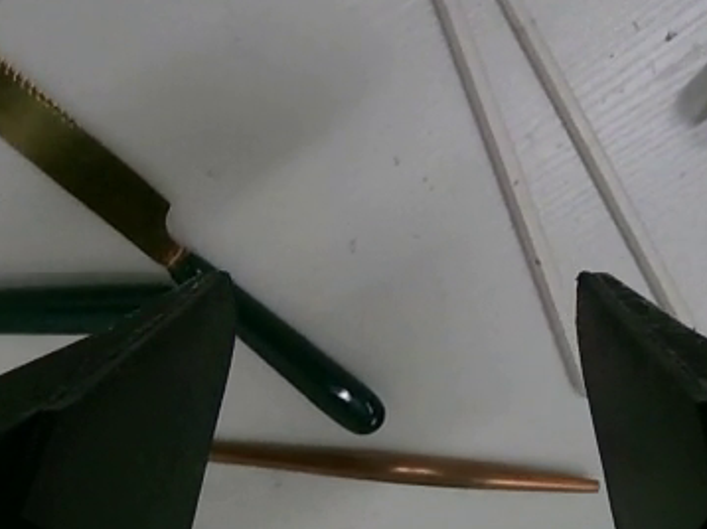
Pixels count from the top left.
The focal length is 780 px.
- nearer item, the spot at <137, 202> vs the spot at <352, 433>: The spot at <137, 202>
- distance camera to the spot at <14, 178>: 21.5 cm
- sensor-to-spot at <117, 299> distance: 22.5 cm
